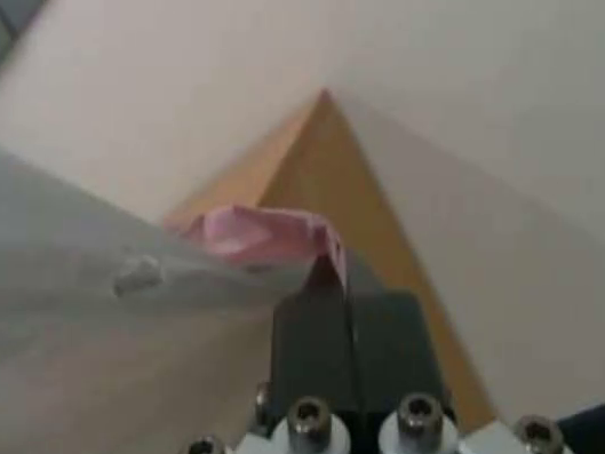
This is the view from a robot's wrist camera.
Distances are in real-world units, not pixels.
The straight-line distance between pixel [478, 198] and pixel [496, 309] is 0.103 m.
In this image, the depth of pixel [456, 98] is roughly 0.544 m.
Seen from the camera, of pixel [270, 79] and pixel [1, 79] the further one is pixel [1, 79].
Pixel [478, 198] sits 0.573 m from the camera.
From pixel [270, 79] to pixel [566, 309] it is 0.364 m.
From the viewpoint of this photo, pixel [496, 309] is 0.612 m away.
